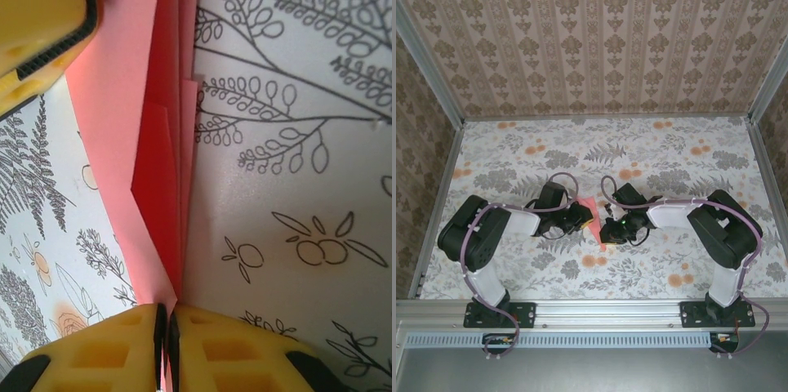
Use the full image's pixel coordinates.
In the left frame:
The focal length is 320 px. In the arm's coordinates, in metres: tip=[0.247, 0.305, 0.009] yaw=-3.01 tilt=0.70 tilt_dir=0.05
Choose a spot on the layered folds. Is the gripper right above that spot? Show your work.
Layered folds: at (162, 179)
Going straight down, the gripper lands at: (168, 317)
Error right in the image ≈ 0.002 m
Error up in the image ≈ 0.044 m
Image right, in the arm's axes = (cos(yaw), sin(yaw)) = (cos(-3.01), sin(-3.01)) = (-0.991, -0.131)
Image up, in the arm's axes = (-sin(yaw), cos(yaw)) = (0.131, -0.991)
Move = error right × image right + error up × image up = 0.002 × (-0.991, -0.131) + 0.044 × (0.131, -0.991) = (0.004, -0.044) m
Target = tip + move = (0.247, 0.305) + (0.004, -0.044) = (0.251, 0.261) m
Distance to move = √(0.004² + (-0.044)²) = 0.044 m
Lined up (within 0.02 m)? 0.044 ≥ 0.02, so no
